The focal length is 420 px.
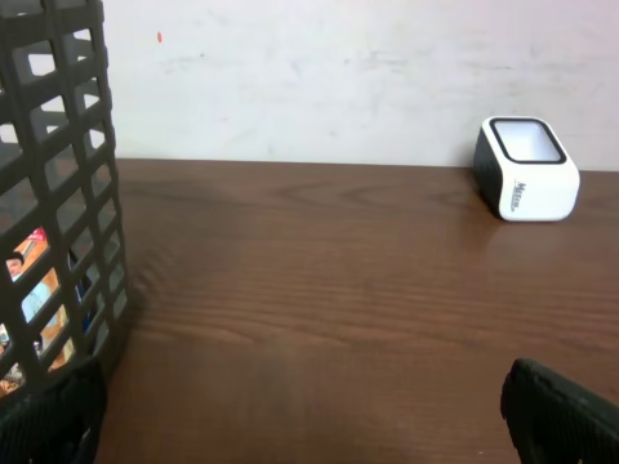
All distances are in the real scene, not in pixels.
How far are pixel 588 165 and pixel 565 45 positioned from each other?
0.589 feet

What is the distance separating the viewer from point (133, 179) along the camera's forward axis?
55.0 centimetres

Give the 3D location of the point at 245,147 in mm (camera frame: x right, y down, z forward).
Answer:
(-92, -122, 603)

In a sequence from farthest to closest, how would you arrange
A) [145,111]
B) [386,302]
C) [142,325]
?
[145,111] > [386,302] > [142,325]

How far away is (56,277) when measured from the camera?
21.5 centimetres

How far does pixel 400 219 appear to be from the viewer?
0.478m

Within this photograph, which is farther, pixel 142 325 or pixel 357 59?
pixel 357 59

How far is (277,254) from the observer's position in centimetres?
41.6

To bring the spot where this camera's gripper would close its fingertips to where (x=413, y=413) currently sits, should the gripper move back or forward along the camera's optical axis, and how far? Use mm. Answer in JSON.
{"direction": "forward", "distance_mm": 177}

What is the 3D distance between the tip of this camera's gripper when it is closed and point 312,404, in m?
0.197

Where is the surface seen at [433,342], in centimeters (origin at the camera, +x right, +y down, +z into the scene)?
(9.6, 8.5, 32.4)

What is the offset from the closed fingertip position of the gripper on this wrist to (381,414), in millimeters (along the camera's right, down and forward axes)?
(49, 84, 175)

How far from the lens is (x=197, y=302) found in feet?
1.167

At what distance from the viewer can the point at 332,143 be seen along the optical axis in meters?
0.598

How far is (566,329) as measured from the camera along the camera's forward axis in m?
0.338

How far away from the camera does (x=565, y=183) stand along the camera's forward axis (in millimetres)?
458

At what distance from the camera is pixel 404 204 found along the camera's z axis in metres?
0.508

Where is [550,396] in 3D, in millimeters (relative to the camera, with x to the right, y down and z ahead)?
(45, 31, 79)

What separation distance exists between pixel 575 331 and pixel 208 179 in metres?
0.437

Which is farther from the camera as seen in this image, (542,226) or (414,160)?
(414,160)

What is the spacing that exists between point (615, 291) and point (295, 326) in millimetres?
291

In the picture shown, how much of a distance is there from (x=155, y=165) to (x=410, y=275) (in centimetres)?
39.2

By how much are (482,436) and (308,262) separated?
0.680 ft

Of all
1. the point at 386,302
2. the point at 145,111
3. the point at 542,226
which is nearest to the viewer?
the point at 386,302

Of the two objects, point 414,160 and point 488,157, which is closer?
point 488,157

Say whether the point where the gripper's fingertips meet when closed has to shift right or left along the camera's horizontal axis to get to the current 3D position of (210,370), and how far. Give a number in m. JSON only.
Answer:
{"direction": "left", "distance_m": 0.068}

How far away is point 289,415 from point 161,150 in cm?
45.9
